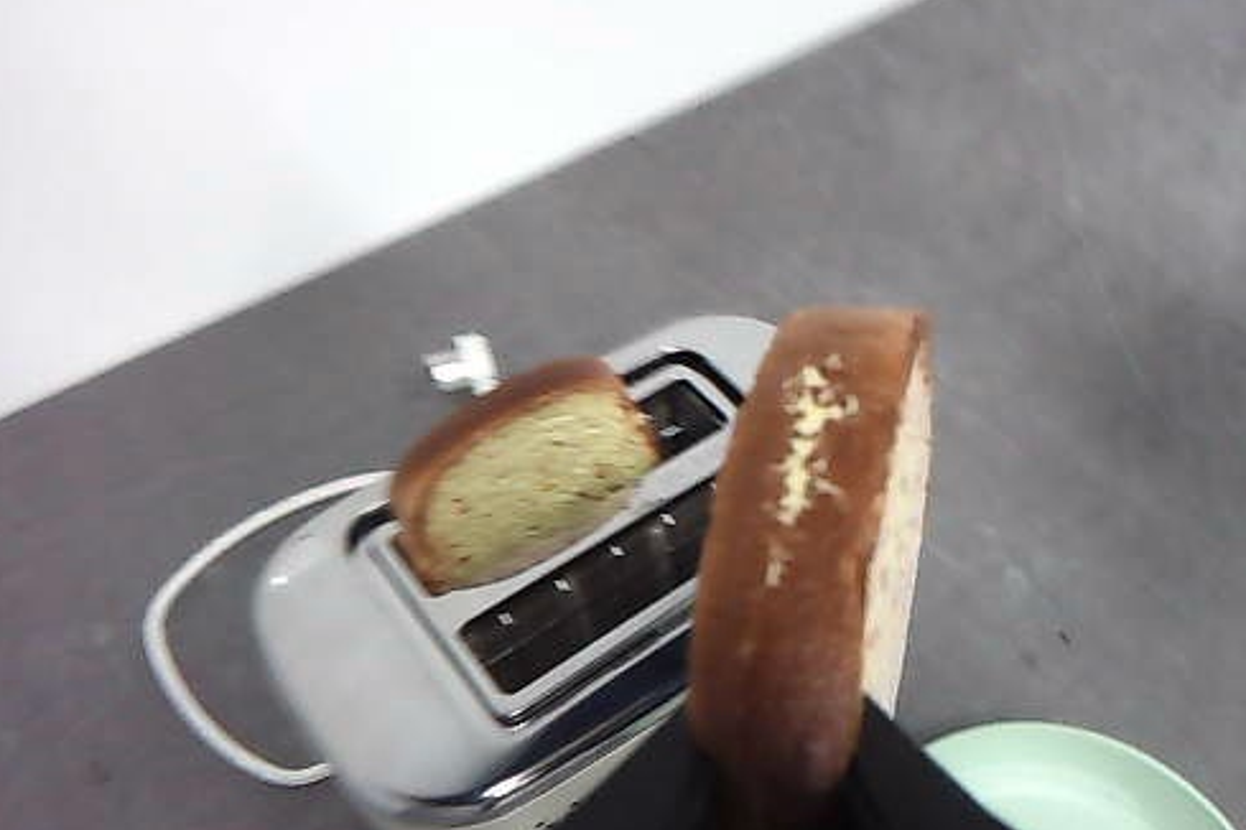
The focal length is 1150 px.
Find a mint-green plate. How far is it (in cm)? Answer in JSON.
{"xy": [1094, 800], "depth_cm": 54.9}
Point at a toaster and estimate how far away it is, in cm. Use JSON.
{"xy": [470, 711], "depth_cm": 40.2}
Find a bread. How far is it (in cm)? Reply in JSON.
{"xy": [549, 451], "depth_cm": 44.2}
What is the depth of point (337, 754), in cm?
39.7
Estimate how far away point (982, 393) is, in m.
0.737
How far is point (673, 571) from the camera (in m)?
0.443
